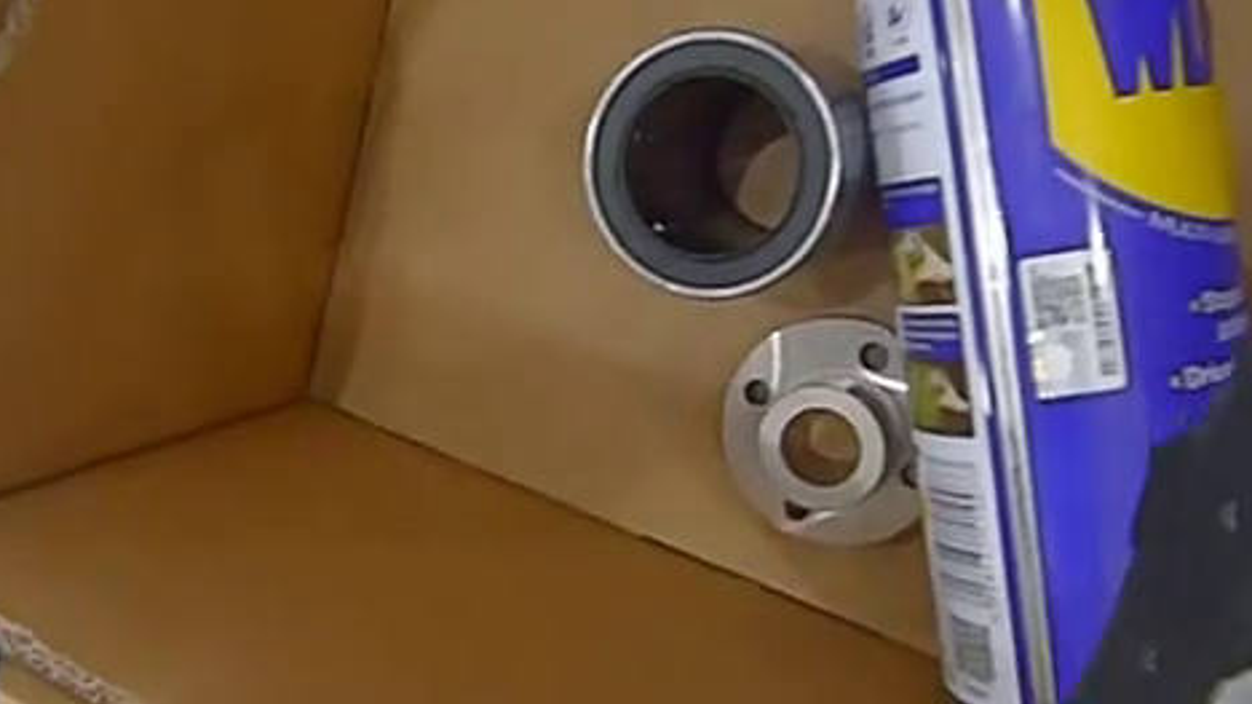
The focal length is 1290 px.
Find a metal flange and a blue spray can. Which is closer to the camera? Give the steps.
Metal flange: at (822, 432), depth ~ 31.0 cm
Blue spray can: at (1063, 220), depth ~ 22.5 cm
Compare the depths: 22.5 < 31.0
Answer: blue spray can
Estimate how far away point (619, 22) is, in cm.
31.8
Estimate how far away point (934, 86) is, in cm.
23.3
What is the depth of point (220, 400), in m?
0.341
